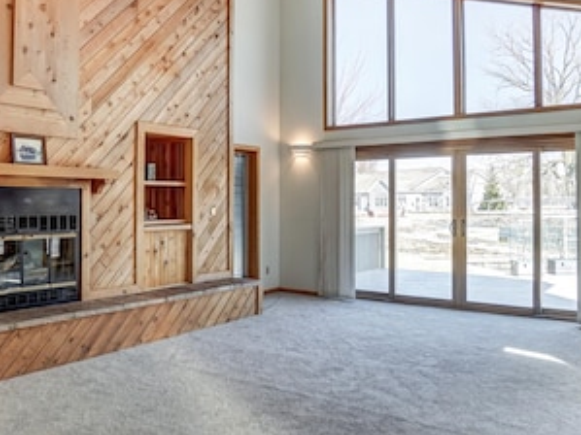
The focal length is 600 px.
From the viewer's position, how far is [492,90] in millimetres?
6959

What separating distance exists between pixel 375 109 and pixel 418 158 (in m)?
0.91

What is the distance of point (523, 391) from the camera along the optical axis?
4235mm

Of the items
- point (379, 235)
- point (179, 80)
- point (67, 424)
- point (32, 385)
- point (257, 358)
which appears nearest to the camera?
point (67, 424)

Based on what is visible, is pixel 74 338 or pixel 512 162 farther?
pixel 512 162

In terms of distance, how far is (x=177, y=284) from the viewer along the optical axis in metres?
6.38

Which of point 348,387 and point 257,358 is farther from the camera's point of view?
point 257,358

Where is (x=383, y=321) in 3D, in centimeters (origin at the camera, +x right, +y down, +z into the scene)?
(99, 110, 650)

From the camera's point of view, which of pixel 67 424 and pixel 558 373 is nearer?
pixel 67 424

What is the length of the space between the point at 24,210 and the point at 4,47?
135 centimetres

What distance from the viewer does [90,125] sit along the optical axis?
17.9ft

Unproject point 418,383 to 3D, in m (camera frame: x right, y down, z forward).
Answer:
(0.91, 1.18, 4.37)

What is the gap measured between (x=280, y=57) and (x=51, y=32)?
389cm

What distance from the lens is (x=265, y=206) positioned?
26.7 ft

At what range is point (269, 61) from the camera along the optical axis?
321 inches

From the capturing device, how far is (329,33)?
318 inches

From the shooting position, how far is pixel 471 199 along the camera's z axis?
7.11 metres

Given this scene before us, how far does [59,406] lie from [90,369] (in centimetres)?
82

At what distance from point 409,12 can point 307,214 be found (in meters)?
2.96

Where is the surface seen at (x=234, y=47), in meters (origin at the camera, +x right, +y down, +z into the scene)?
(-0.71, -2.13, 7.31)

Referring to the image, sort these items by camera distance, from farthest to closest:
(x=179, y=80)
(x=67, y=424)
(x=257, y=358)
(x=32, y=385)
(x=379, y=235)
(x=379, y=235) → (x=179, y=80) → (x=257, y=358) → (x=32, y=385) → (x=67, y=424)

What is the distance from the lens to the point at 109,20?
559cm

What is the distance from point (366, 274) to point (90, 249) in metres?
3.85
